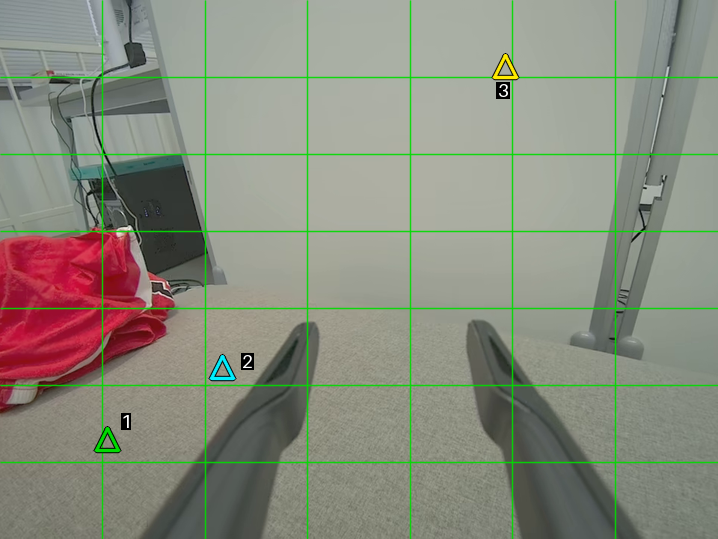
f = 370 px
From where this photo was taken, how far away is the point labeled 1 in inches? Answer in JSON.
{"result_in": 11.5}
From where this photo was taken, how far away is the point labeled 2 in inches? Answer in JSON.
{"result_in": 14.5}
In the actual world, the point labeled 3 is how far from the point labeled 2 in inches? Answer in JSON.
{"result_in": 22.2}
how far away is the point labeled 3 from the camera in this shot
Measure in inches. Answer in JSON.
{"result_in": 21.9}
